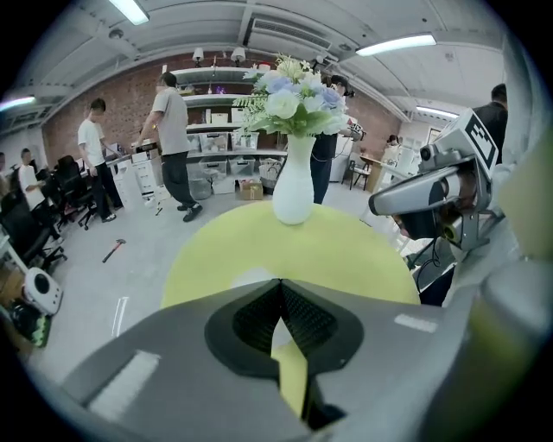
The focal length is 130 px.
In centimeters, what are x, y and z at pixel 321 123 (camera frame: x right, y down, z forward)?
(6.6, -14.4, 16.5)

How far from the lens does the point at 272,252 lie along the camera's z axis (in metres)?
0.26

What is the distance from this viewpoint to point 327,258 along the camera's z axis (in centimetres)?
25.1

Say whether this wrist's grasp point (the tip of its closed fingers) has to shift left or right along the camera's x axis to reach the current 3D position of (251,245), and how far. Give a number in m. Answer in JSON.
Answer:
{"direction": "left", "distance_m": 0.064}

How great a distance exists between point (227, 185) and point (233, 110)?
3.695ft

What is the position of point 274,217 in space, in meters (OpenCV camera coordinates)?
(-0.009, -0.001, 0.350)

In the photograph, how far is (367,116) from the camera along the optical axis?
266.9cm

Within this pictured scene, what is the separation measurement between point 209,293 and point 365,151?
175.06 inches

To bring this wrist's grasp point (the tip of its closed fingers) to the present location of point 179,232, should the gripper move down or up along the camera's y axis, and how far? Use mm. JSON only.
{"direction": "down", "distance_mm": 95}

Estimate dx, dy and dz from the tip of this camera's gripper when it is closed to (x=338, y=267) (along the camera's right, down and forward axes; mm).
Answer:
(110, 42, 123)

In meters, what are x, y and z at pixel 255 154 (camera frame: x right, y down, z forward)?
(-0.394, -1.123, 2.147)

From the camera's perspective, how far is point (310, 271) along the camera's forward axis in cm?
22.4

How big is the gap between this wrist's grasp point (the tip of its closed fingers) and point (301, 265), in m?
0.13

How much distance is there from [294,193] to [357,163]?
369.4 centimetres

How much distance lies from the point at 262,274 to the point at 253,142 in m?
2.10

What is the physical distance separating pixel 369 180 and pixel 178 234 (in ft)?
13.40

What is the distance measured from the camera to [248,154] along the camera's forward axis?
2128 millimetres

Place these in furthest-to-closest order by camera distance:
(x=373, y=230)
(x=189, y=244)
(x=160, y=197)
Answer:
(x=160, y=197)
(x=373, y=230)
(x=189, y=244)

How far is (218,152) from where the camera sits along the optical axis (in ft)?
5.54

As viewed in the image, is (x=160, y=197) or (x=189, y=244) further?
(x=160, y=197)

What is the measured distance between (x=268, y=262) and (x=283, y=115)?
9.42 inches

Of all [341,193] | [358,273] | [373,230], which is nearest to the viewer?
[358,273]

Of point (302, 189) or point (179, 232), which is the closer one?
point (302, 189)

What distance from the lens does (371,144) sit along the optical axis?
3073 millimetres

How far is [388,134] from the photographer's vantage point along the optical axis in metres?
3.01

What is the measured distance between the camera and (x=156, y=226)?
1172mm

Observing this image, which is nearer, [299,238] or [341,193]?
[299,238]
